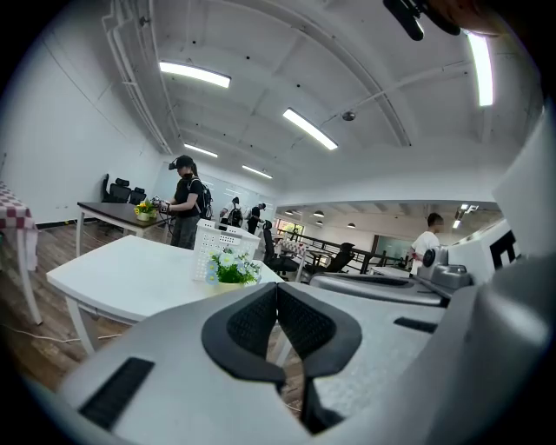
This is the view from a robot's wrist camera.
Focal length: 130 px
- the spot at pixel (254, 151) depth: 4.7 meters.
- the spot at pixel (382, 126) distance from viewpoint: 2.0 meters.
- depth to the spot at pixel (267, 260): 2.3 meters.
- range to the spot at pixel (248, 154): 4.7 meters.
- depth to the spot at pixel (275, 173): 6.2 meters.
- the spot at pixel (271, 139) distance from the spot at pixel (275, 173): 2.3 meters.
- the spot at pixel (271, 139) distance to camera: 4.0 meters.
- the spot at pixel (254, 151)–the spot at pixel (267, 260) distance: 4.2 meters.
